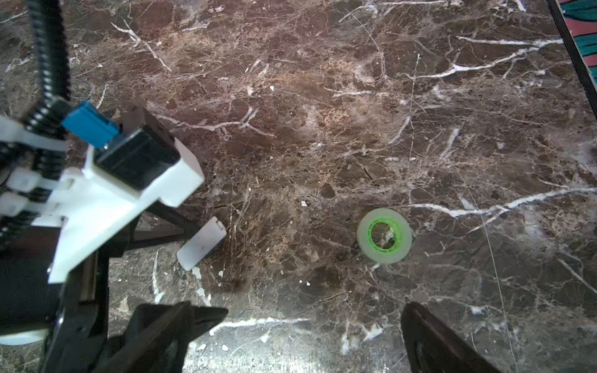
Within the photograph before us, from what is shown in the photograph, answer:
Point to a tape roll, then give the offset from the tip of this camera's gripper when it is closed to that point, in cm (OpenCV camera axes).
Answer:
(384, 235), offset (9.1, -1.0, 11.8)

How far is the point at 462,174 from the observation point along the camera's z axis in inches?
8.89

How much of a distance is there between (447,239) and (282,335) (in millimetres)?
188

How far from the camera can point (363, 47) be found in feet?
0.932

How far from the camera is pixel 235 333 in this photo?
0.211 meters

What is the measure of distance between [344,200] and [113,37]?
1.476ft

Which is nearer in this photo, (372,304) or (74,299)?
(74,299)

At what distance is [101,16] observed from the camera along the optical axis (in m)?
0.364

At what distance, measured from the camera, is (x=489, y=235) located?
0.680ft

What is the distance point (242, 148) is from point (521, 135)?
317 mm

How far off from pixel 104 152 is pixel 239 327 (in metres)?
0.187

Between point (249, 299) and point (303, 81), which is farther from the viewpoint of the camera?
point (303, 81)

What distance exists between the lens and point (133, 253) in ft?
0.806

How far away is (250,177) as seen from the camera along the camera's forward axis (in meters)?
0.254

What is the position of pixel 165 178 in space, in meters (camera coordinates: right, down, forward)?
(-0.073, -0.008, 0.116)

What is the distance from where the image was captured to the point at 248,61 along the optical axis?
0.301 m

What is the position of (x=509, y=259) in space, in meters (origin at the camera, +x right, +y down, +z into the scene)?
(0.205, 0.059, 0.200)
